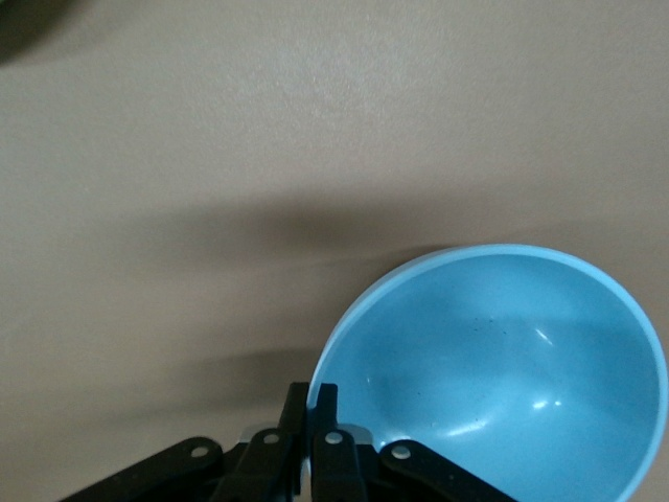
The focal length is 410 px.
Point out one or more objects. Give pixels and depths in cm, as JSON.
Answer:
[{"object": "bowl", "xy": [502, 377], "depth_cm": 18.4}]

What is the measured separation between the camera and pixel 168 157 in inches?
6.83

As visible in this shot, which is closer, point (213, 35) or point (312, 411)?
point (312, 411)

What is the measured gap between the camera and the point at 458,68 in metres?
0.17

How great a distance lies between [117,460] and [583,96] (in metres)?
0.28

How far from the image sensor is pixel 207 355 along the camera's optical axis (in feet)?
0.64

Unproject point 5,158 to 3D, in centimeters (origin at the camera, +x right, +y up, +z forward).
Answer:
(-14.3, 4.2, 17.2)

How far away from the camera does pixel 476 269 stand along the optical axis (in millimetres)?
163

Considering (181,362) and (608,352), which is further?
(181,362)

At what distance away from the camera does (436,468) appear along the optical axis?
0.336ft

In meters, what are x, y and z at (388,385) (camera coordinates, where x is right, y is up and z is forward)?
(0.023, -0.059, 0.184)

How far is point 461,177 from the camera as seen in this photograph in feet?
0.58

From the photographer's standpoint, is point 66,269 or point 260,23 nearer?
point 260,23

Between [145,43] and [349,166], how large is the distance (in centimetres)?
9.7

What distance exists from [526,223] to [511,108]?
0.166 feet

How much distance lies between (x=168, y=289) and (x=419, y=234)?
118mm

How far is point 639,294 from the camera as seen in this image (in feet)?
0.63

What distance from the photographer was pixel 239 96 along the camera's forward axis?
0.552 ft
